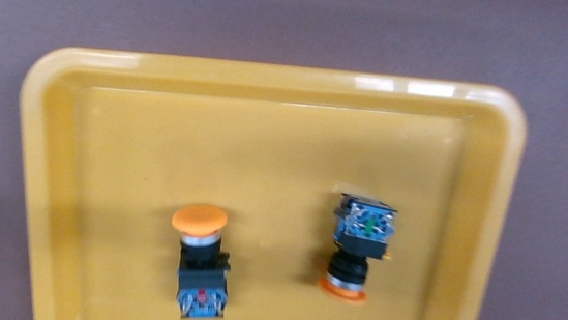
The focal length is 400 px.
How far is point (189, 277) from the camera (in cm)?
28.5
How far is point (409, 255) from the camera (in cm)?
32.2
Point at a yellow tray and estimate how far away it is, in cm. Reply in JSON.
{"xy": [135, 137], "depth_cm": 28.6}
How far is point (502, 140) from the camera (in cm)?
27.5
